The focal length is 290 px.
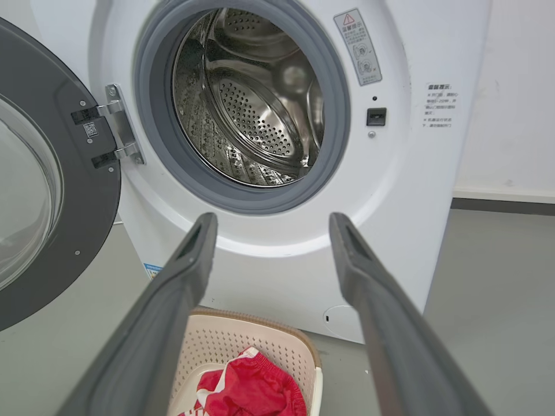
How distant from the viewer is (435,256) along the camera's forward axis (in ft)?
1.356

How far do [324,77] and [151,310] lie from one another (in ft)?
1.122

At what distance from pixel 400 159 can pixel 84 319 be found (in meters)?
0.857

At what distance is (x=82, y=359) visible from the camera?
2.107ft

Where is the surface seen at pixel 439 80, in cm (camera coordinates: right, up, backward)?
(16.7, 13.2, -29.9)

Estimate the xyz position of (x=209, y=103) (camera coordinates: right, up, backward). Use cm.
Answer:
(-19.7, 29.9, -81.4)

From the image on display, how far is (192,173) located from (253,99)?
35.6 centimetres

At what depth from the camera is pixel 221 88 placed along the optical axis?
2.590 feet

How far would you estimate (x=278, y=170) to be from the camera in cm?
81.2

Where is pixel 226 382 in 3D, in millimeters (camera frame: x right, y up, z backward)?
(-83, -285, -463)

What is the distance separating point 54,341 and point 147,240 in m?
0.396

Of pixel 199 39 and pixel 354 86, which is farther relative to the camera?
pixel 199 39

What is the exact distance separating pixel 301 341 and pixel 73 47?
1.923ft

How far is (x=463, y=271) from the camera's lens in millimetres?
753

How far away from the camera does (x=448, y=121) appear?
316mm

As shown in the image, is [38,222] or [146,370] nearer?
[146,370]

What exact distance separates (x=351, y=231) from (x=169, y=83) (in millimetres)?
488

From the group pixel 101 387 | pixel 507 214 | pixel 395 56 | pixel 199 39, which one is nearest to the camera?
pixel 101 387

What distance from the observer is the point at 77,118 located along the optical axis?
417 mm

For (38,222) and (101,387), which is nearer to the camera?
(101,387)

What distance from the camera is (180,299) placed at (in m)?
0.078

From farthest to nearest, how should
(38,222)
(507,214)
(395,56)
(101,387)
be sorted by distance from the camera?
(507,214) > (38,222) > (395,56) > (101,387)

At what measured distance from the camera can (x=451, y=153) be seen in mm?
333
